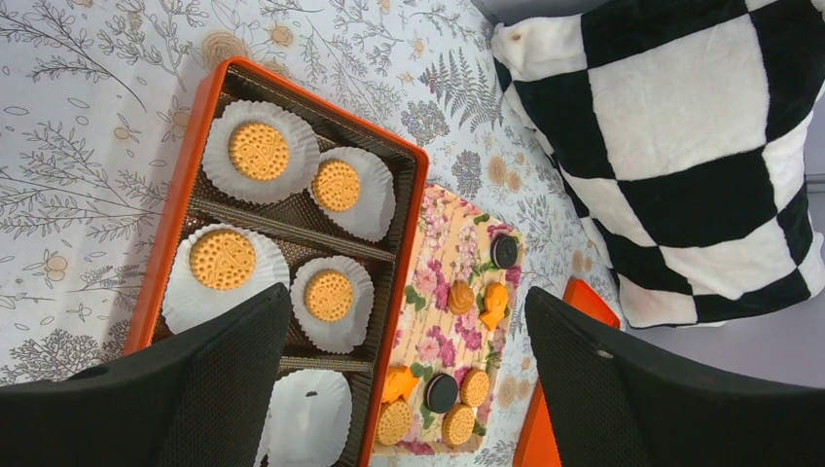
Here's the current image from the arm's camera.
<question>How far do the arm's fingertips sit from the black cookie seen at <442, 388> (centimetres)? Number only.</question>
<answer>37.5</answer>
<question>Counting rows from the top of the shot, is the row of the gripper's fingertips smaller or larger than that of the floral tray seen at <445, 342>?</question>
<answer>smaller</answer>
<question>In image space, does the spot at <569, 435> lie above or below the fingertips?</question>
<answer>below</answer>
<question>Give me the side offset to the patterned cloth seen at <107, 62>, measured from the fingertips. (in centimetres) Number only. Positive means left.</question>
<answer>+21.2</answer>
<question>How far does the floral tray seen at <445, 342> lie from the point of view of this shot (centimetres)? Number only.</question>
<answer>50.6</answer>
